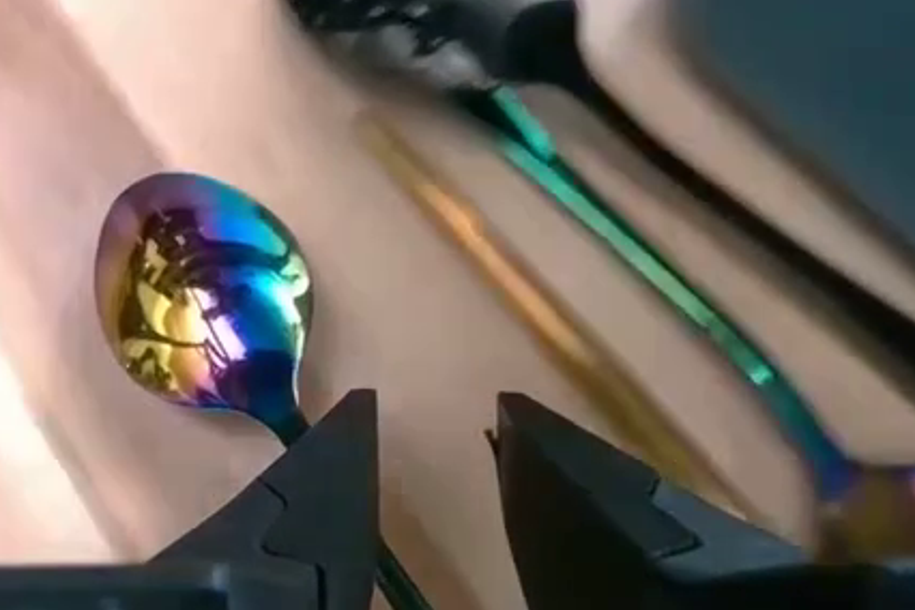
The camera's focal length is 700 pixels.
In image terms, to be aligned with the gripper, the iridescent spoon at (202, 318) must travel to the right.
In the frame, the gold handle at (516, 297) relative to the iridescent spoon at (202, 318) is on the right.
